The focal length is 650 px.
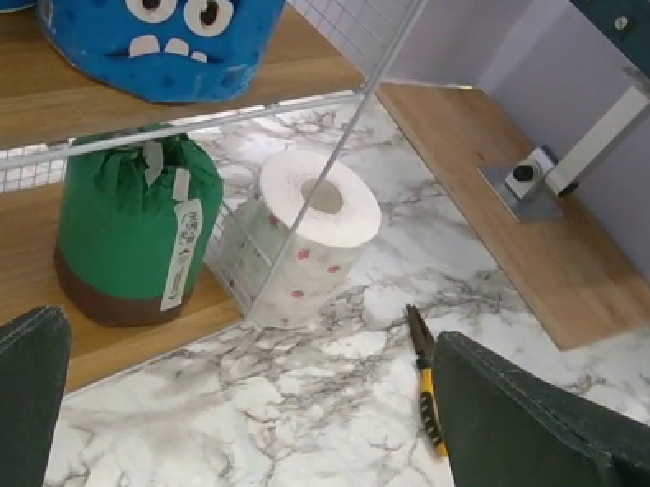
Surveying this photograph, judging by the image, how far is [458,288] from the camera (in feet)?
2.364

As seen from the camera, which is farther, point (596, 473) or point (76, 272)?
point (76, 272)

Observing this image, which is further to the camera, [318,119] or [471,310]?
[318,119]

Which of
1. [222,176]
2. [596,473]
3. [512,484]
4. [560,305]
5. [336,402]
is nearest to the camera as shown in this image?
[596,473]

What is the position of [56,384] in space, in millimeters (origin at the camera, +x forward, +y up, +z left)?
(135, -31, 59)

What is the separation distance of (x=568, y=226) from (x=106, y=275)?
0.651 meters

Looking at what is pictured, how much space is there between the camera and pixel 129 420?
45.7cm

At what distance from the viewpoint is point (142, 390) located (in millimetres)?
476

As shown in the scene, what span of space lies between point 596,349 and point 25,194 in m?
0.629

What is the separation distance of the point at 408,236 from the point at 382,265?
0.070 meters

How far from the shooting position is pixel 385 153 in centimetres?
83.9

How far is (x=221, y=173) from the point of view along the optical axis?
0.680 meters

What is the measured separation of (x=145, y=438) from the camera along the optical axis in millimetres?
453

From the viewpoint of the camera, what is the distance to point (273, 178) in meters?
0.524

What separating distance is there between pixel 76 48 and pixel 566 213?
766 mm

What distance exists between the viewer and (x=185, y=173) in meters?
0.445

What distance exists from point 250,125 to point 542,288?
1.284 feet

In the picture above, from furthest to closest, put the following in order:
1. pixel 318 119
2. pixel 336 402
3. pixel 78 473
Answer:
pixel 318 119 → pixel 336 402 → pixel 78 473

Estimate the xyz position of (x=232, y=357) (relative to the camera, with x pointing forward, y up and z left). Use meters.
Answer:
(0.533, -0.096, 0.078)

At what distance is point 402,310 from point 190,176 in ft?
0.972

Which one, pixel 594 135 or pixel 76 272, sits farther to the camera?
pixel 594 135

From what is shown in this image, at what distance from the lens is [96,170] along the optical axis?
416 millimetres

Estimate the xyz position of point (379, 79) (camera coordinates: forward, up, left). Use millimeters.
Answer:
(399, 99, -32)
